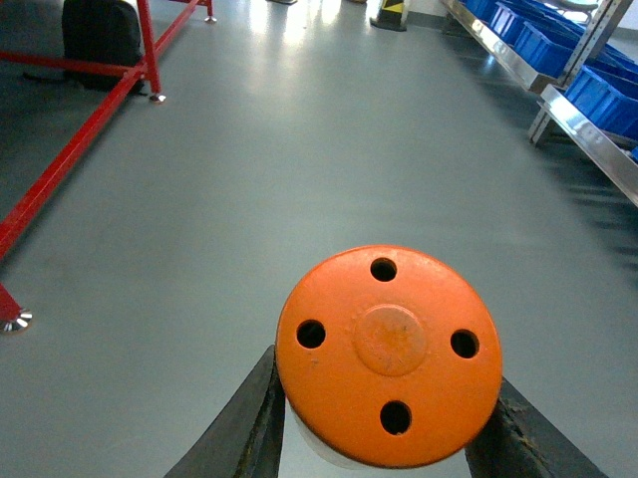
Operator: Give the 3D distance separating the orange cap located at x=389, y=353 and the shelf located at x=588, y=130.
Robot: 2.14 metres
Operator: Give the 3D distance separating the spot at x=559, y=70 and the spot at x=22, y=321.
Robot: 2.70 metres
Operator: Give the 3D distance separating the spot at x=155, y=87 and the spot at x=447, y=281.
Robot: 2.28 metres
